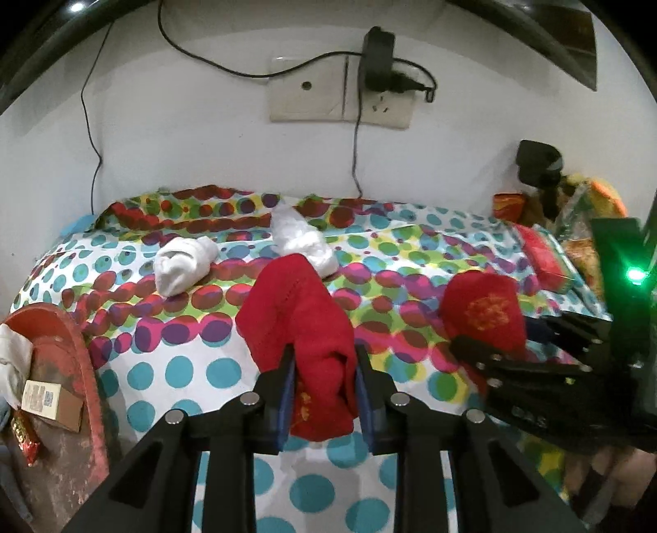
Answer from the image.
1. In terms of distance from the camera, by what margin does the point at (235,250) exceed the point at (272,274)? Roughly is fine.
13 centimeters.
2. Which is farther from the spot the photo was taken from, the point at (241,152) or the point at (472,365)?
The point at (241,152).
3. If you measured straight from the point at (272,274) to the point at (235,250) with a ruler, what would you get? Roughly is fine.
15 centimeters.
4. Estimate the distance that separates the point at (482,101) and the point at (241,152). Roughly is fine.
33 centimeters.
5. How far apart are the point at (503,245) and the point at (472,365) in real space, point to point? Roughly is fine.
24 centimeters.
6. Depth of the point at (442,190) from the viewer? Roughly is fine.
32 centimeters.
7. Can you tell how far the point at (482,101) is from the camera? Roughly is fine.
22 centimeters.
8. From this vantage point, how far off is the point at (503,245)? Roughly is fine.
29 centimeters.
